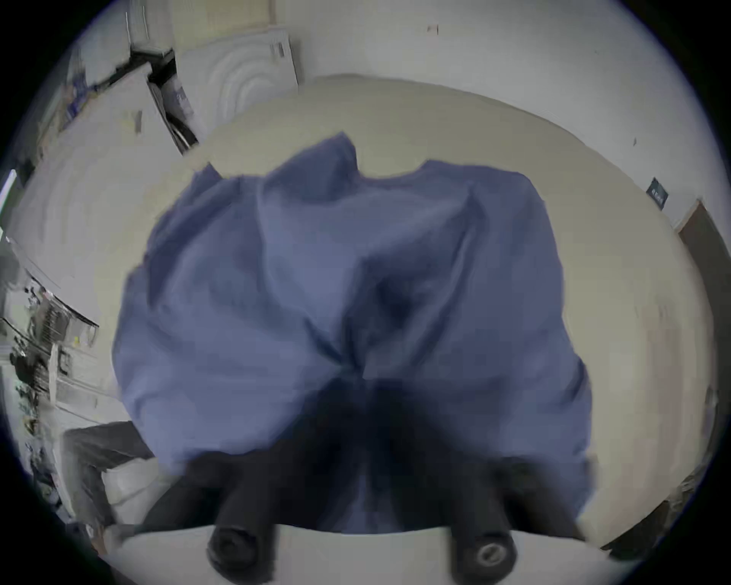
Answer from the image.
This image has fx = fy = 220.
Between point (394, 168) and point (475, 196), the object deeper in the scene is point (394, 168).
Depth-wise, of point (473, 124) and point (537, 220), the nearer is point (537, 220).
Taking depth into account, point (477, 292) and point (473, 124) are 13.6 in apart.
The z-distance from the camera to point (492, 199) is 6.2 in.
